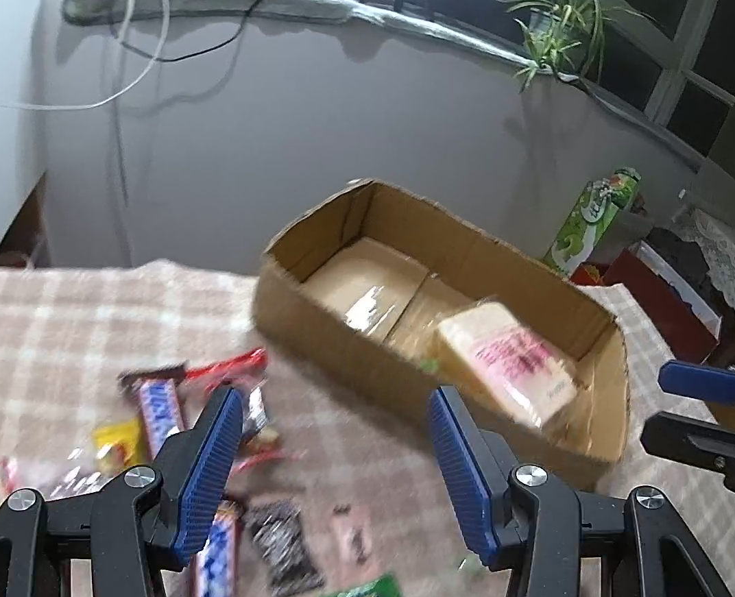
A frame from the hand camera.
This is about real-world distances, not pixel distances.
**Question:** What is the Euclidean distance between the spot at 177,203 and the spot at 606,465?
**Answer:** 0.704 m

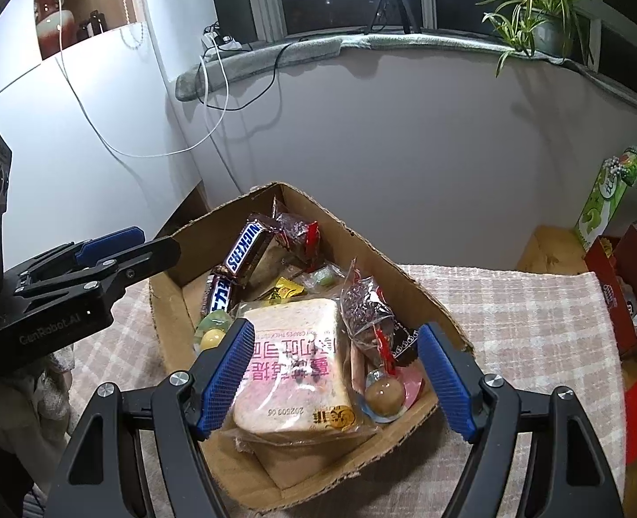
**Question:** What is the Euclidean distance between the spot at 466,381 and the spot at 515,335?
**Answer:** 0.175 m

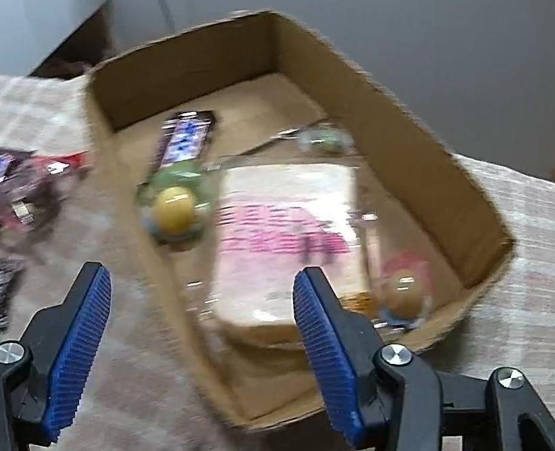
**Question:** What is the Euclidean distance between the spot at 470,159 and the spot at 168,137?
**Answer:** 0.233 m

